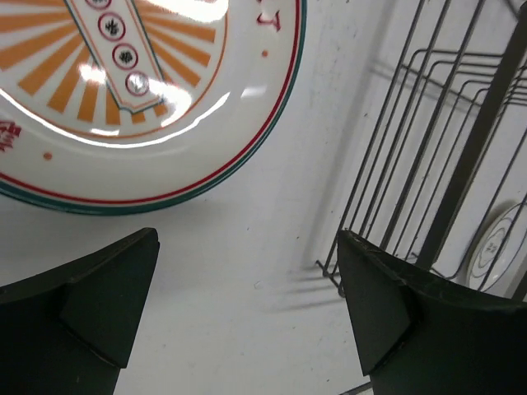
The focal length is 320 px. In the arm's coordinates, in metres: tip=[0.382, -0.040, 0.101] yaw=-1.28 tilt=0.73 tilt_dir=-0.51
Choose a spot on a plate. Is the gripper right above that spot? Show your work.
Plate: at (136, 102)
Spot straight below the gripper: (194, 194)
Error right in the image ≈ -0.024 m
Error up in the image ≈ 0.054 m
Image right, in the arm's axes = (cos(yaw), sin(yaw)) = (cos(-1.28), sin(-1.28)) = (0.287, -0.958)
Image up, in the arm's axes = (-sin(yaw), cos(yaw)) = (0.958, 0.287)
Move = error right · image right + error up · image up = -0.024 · (0.287, -0.958) + 0.054 · (0.958, 0.287) = (0.045, 0.038) m
New position = tip + move = (0.382, -0.040) + (0.045, 0.038) = (0.427, -0.002) m
Distance to move = √(0.045² + 0.038²) = 0.059 m
Lined up (within 0.02 m)? 0.059 ≥ 0.02, so no
